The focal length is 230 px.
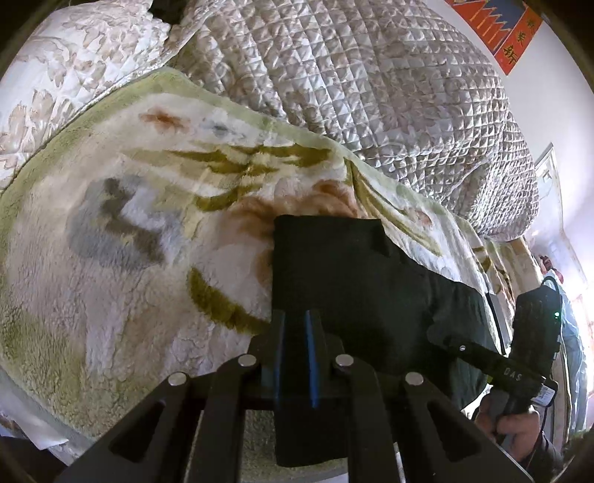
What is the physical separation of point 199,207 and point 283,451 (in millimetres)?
192

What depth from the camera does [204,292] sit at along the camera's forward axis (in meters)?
0.143

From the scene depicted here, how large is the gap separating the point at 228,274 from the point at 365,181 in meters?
0.310

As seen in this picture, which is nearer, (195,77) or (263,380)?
(263,380)

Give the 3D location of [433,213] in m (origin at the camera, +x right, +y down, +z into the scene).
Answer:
(0.346, -0.103, 0.481)

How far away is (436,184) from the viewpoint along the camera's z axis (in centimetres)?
54.8

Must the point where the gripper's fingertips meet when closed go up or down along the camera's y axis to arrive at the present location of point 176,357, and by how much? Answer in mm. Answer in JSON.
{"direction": "down", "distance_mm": 23}

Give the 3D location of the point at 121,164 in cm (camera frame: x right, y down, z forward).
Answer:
(-15.2, -8.0, 14.8)

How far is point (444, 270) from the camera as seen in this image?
345 millimetres

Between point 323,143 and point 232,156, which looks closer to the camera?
point 232,156

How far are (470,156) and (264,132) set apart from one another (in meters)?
0.547

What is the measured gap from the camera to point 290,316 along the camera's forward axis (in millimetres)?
154

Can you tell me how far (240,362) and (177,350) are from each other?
0.197 ft

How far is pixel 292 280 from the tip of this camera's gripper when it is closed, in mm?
46

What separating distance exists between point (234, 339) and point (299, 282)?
66mm

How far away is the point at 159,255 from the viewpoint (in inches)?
5.31

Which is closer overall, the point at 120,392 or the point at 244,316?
the point at 120,392

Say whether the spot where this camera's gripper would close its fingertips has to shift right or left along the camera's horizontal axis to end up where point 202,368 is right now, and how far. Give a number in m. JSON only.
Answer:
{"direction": "left", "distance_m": 0.052}

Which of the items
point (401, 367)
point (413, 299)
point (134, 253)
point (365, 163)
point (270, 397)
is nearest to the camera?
point (270, 397)

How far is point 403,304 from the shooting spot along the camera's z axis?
0.208 metres

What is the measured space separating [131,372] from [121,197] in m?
0.127

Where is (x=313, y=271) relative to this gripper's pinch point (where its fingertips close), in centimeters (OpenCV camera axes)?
(1.6, -2.2, 5.1)

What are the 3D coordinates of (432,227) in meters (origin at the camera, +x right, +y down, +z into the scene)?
(0.303, -0.059, 0.429)

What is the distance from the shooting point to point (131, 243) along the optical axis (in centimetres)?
12.5

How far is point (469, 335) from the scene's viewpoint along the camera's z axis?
0.242 m

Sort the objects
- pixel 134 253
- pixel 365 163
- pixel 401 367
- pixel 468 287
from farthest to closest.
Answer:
pixel 365 163 > pixel 468 287 > pixel 401 367 > pixel 134 253

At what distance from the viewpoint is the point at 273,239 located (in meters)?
0.198
